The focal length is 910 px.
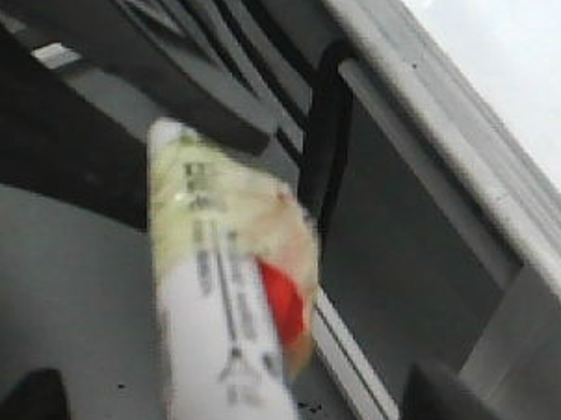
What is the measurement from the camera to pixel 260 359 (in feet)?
0.321

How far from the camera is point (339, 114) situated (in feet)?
1.576

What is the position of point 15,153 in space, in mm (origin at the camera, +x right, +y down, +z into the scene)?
(-47, -10, 159)

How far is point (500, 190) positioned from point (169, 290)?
0.600 feet

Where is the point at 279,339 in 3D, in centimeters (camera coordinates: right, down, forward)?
(0.0, 1.6, 11.1)

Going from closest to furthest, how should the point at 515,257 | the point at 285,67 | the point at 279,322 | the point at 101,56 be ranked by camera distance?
the point at 279,322 < the point at 101,56 < the point at 515,257 < the point at 285,67

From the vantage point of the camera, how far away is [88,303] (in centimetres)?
121.6

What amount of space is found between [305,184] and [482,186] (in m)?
0.280

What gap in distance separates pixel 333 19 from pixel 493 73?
0.065 m

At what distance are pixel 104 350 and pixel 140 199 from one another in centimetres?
106.1

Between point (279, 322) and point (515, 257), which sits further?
point (515, 257)

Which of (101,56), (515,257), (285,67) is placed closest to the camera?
(101,56)

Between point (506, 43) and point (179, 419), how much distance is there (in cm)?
21.4

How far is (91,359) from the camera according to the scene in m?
1.180

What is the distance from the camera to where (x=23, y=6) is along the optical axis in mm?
151

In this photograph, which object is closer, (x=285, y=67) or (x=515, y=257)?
(x=515, y=257)

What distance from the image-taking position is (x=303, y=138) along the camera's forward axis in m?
0.531

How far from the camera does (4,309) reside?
1.211 metres

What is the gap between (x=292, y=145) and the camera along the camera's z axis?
21.70 inches

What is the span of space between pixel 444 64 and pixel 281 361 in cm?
20.5

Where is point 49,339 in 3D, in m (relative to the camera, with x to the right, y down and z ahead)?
(-0.305, 0.170, 1.193)

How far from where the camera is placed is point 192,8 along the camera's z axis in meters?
0.619

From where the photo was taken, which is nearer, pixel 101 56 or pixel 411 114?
pixel 101 56
